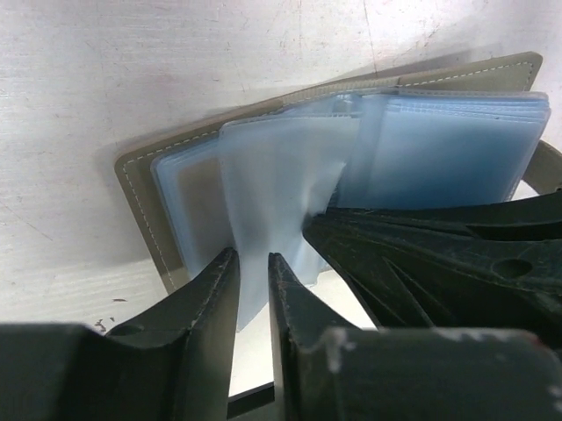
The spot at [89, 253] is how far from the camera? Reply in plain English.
The camera is 133 mm from the spot at [89, 253].
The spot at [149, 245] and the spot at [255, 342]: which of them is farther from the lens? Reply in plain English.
The more distant is the spot at [255, 342].
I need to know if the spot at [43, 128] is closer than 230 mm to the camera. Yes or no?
yes
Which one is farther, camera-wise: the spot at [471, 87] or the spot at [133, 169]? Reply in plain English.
The spot at [471, 87], I'd say.
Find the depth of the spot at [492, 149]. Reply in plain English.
The camera is 139 mm from the spot at [492, 149].
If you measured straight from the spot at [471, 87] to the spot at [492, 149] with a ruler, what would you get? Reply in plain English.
Estimated: 28 mm.
